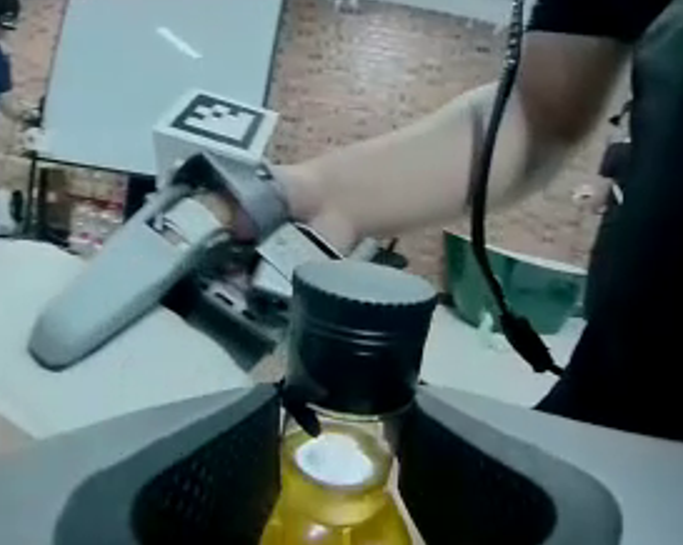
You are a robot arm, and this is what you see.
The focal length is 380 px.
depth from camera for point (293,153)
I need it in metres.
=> I'd say 2.968 m.
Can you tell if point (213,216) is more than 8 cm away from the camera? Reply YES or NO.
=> YES
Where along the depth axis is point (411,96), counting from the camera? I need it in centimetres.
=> Roughly 288.2 cm from the viewpoint.
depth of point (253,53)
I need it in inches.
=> Close to 55.7 in.
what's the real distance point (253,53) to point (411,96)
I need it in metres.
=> It's about 1.837 m.
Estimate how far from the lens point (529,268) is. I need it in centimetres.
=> 252.4 cm from the camera.
